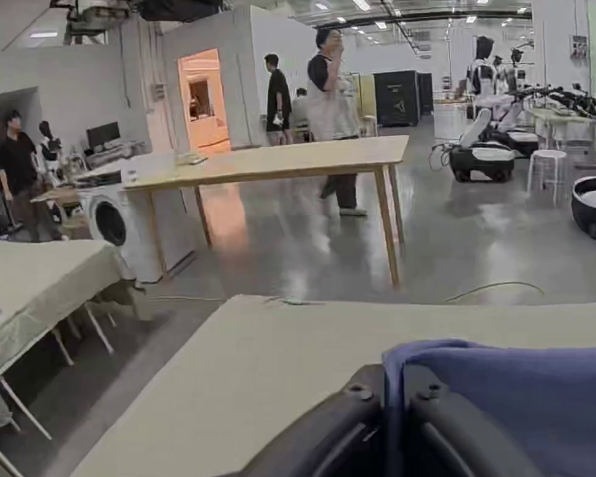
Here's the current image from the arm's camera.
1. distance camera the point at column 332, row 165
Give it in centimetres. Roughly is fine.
Depth: 162cm.
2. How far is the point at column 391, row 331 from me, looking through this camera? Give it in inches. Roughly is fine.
Maybe 35in.
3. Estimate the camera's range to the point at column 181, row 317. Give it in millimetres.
Around 1980mm.
